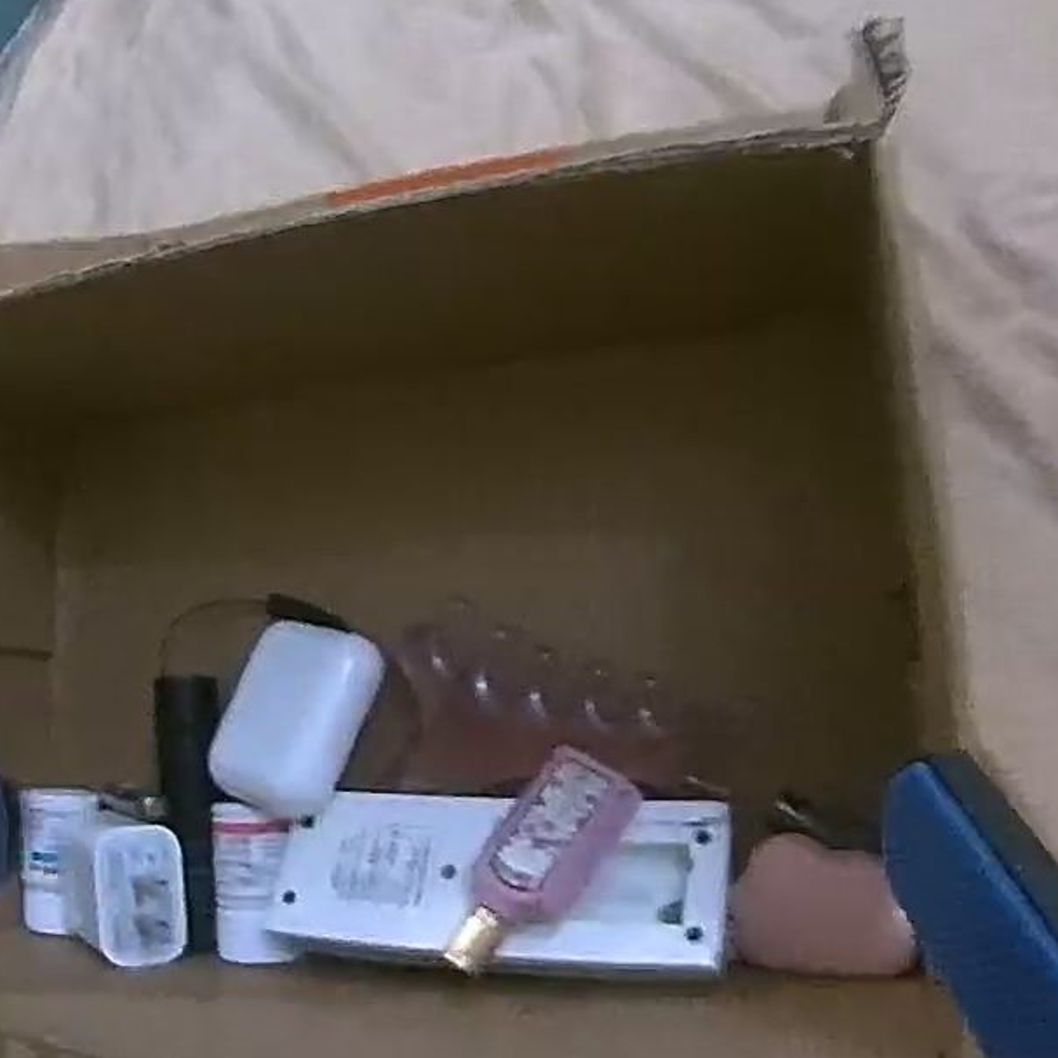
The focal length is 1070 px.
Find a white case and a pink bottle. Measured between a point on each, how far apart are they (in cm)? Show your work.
White case: at (298, 717), depth ≈ 28.1 cm
Pink bottle: at (554, 848), depth ≈ 24.2 cm
Gap across the image ≈ 6.9 cm
Depth gap = 28.1 - 24.2 = 3.9 cm
Straight-line distance = √(gap across the image² + depth gap²) = √(6.9² + 3.9²) = 7.9 cm
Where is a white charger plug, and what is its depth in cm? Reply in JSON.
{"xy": [141, 891], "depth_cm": 27.7}
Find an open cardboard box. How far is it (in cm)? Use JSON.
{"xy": [394, 366], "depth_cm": 31.4}
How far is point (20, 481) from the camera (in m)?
0.343
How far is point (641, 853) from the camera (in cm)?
25.0
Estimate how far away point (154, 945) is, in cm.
27.6
